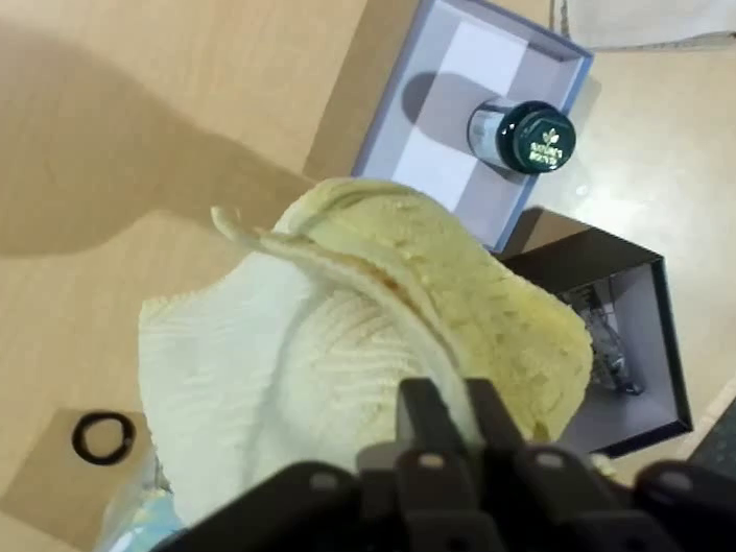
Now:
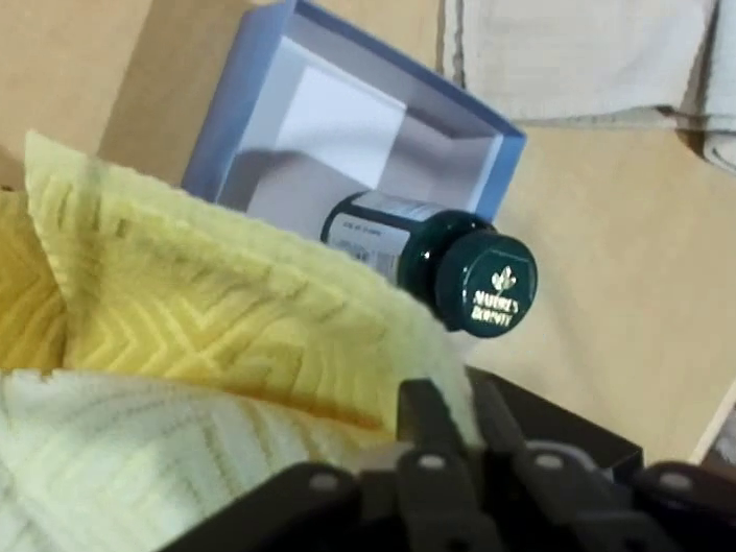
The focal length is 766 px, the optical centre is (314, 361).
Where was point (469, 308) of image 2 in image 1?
[528, 153]
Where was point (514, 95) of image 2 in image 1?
[606, 31]
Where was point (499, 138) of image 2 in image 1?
[581, 59]
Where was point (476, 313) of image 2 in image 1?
[532, 156]
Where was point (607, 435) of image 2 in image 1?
[642, 250]
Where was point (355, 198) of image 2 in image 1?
[489, 101]
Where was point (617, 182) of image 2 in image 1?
[701, 90]
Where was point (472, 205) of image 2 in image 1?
[562, 102]
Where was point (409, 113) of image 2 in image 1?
[529, 46]
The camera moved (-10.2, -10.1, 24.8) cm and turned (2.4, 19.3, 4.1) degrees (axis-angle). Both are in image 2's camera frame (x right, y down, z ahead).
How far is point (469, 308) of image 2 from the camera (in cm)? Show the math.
Match in image 1: (528, 153)
Lens distortion: small
With the camera's turn undone = (528, 153) rotated by (-2.4, -19.3, -4.1) degrees = (250, 188)
Shift in x = 250 - 469 = -219 px
Pixels from centre = 250 - 314 = -64 px
Depth = (focal length · move right - pixels from centre · move ahead) / shift = (766 · (-10.2) - (-64) · 24.8) / (-219) = (-7813.2 - (-1587.2)) / (-219) = -6226 / (-219) = 28.4 cm
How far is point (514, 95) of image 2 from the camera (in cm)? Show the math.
Match in image 1: (606, 31)
Lens distortion: small
With the camera's turn undone = (606, 31) rotated by (-2.4, -19.3, -4.1) degrees = (312, 77)
Shift in x = 312 - 514 = -202 px
Pixels from centre = 312 - 314 = -2 px
Depth = (focal length · move right - pixels from centre · move ahead) / shift = (766 · (-10.2) - (-2) · 24.8) / (-202) = (-7813.2 - (-49.6)) / (-202) = -7763.6 / (-202) = 38.4 cm
